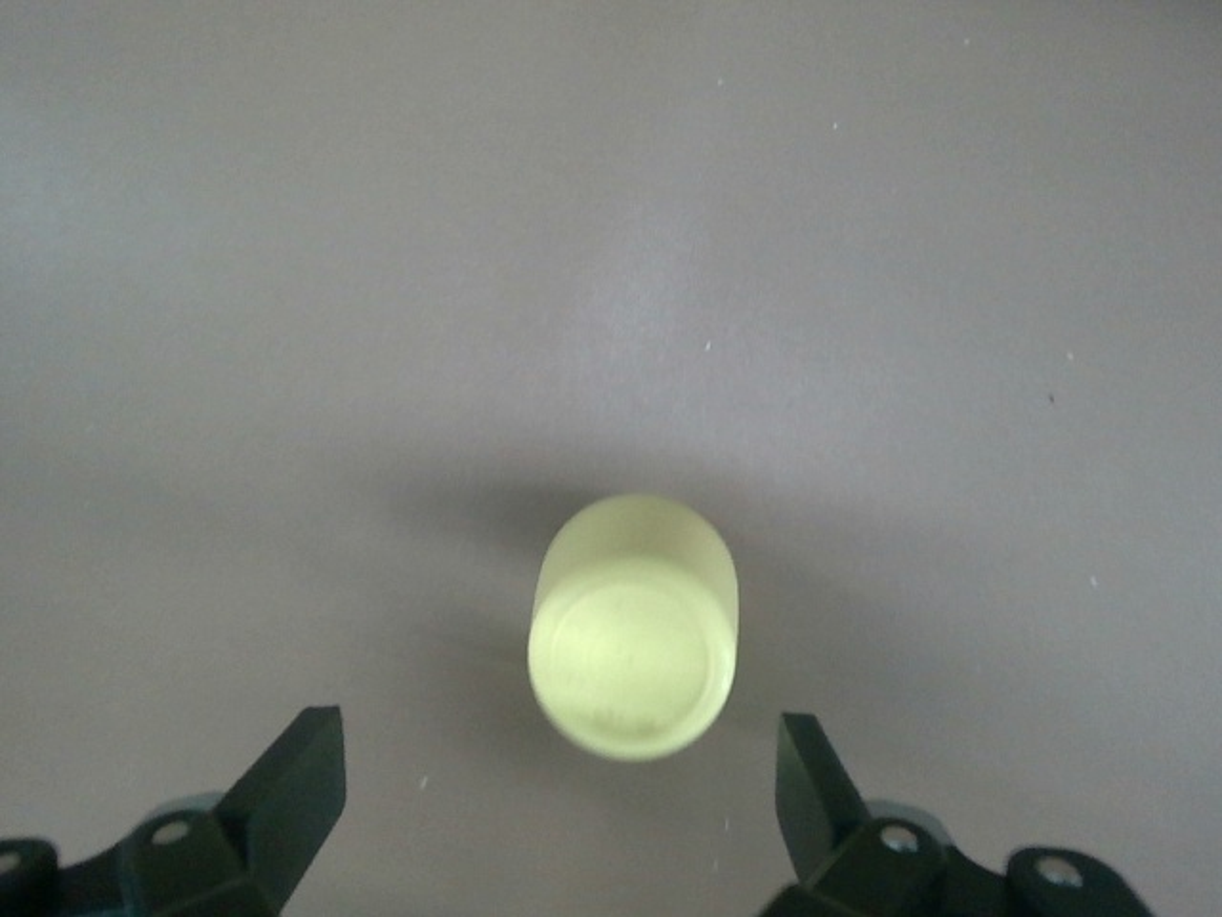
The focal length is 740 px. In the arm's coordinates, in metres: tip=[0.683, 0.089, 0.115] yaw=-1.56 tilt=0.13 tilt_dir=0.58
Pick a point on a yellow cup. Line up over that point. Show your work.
Yellow cup: at (634, 629)
Where the gripper would land: (583, 682)
Gap right in the image ≈ 0.014 m
Gap up in the image ≈ 0.015 m
Image right, in the arm's axes = (cos(yaw), sin(yaw)) = (cos(-1.56), sin(-1.56)) = (0.011, -1.000)
Image up, in the arm's axes = (-sin(yaw), cos(yaw)) = (1.000, 0.011)
Move = gap right × image right + gap up × image up = 0.014 × (0.011, -1.000) + 0.015 × (1.000, 0.011) = (0.015, -0.014) m
Target = tip + move = (0.683, 0.089) + (0.015, -0.014) = (0.698, 0.075) m
Length of the move = √(0.015² + (-0.014)²) = 0.021 m
Lined up before the move (within 0.02 m)? 0.021 ≥ 0.02, so no
